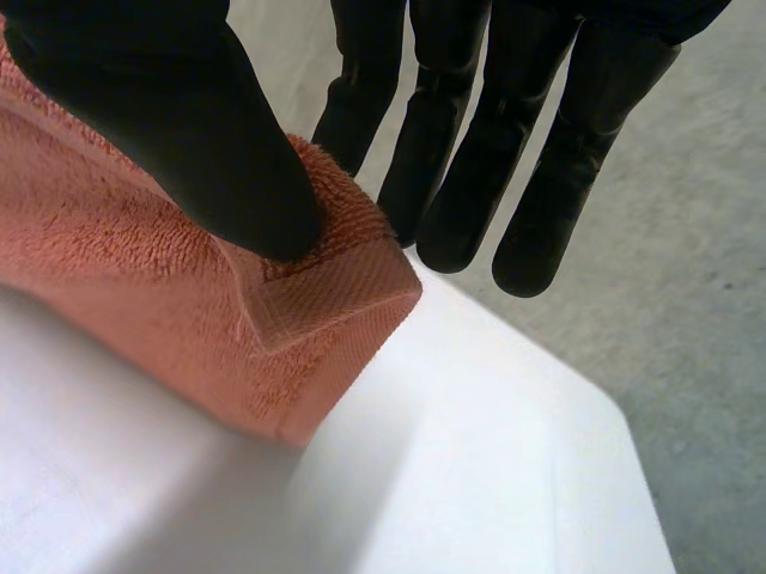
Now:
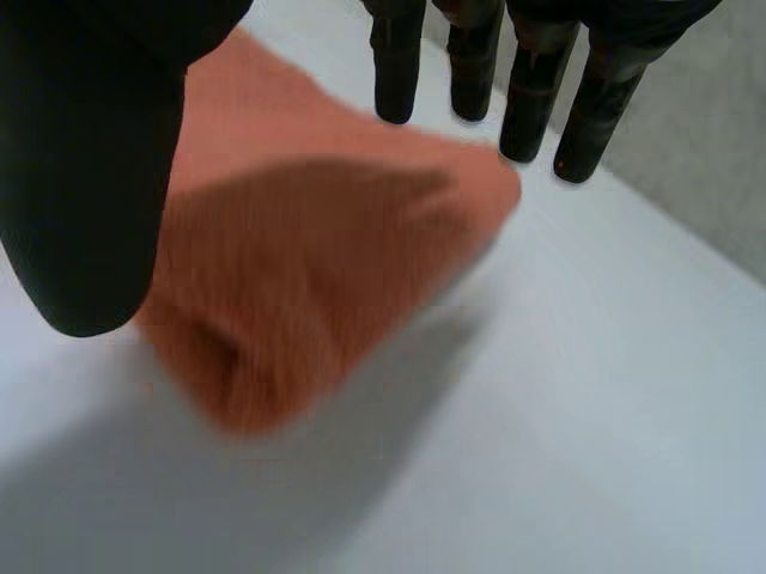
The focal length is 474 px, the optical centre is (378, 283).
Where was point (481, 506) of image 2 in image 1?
out of view
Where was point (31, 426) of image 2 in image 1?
out of view
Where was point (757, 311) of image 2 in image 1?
[505, 356]
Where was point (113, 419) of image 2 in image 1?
out of view
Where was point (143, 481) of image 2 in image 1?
out of view
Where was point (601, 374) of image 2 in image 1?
[318, 450]
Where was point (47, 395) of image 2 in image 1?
out of view
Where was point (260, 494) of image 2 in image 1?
out of view
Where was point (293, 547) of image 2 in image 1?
out of view
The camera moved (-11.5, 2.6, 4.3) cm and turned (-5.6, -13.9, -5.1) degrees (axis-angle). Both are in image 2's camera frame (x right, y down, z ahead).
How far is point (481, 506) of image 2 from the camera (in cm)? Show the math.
In image 1: out of view, so can't triangulate
Depth ~ 21.6 cm
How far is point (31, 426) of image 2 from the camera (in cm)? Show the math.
In image 1: out of view, so can't triangulate
Depth ~ 16.9 cm
